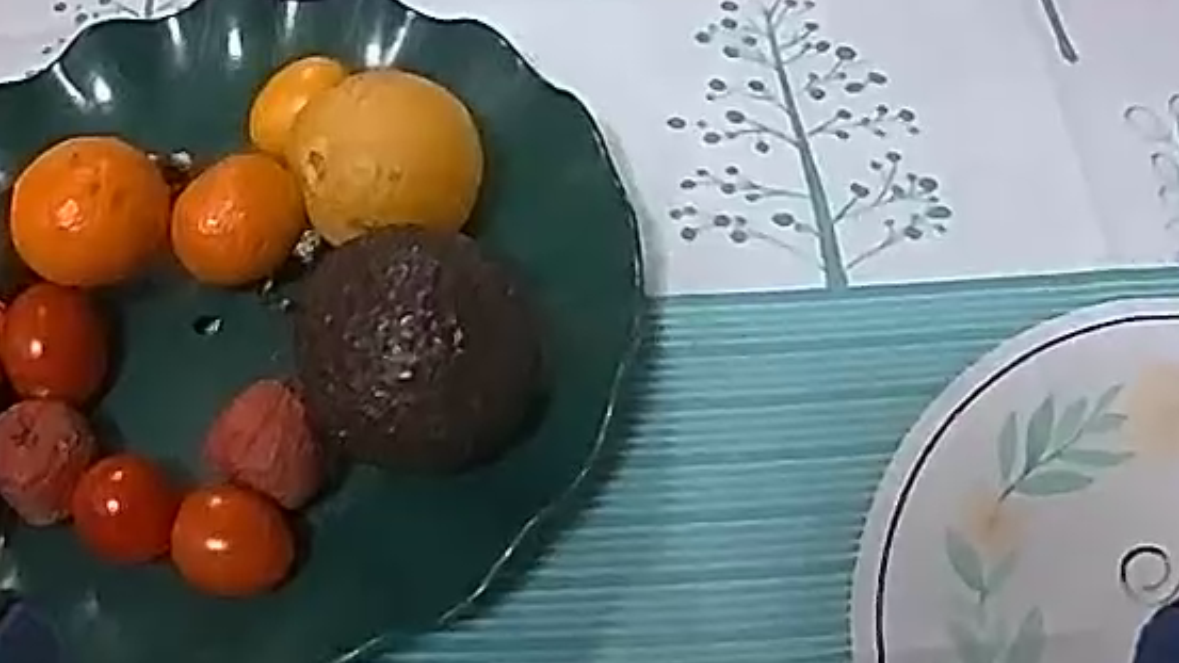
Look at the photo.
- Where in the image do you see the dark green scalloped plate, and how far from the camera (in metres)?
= <568, 350>, 0.345 m
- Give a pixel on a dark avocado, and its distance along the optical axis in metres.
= <416, 350>, 0.301 m
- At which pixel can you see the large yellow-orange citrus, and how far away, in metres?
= <384, 156>, 0.346 m
